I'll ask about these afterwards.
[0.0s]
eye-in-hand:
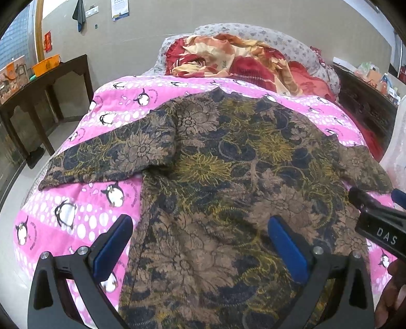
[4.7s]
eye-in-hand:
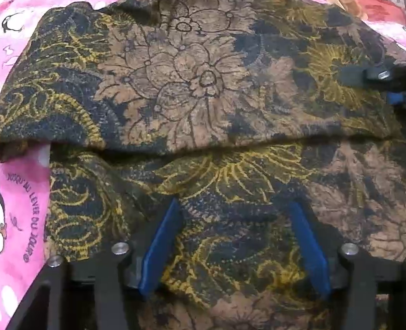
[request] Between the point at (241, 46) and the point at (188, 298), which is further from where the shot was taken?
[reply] The point at (241, 46).
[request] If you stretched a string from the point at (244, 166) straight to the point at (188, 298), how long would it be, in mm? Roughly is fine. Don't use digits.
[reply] Seventy-eight millimetres.
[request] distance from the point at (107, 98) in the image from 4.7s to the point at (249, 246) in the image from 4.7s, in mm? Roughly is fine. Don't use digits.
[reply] One hundred fourteen millimetres.
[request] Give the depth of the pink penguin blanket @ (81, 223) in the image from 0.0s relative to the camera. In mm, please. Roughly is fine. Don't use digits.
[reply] One hundred ninety-three millimetres.
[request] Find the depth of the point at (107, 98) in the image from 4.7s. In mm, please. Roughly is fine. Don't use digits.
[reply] One hundred thirty-one millimetres.
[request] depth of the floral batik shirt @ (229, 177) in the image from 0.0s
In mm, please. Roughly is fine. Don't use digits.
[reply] Two hundred seventy-three millimetres.
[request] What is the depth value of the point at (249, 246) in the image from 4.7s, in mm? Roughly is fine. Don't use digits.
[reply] One hundred seven millimetres.
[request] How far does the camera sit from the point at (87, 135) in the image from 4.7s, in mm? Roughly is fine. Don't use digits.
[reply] One hundred fourteen millimetres.
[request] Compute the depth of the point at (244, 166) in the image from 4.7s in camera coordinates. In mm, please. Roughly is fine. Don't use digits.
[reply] One hundred thirty-four millimetres.
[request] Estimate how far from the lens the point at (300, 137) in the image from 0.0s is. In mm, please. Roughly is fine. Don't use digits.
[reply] Three hundred thirty-seven millimetres.
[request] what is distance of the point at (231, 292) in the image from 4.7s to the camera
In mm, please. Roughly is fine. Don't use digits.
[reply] Ninety-three millimetres.
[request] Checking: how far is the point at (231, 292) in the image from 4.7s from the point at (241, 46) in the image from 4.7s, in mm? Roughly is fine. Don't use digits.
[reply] One hundred ninety-two millimetres.
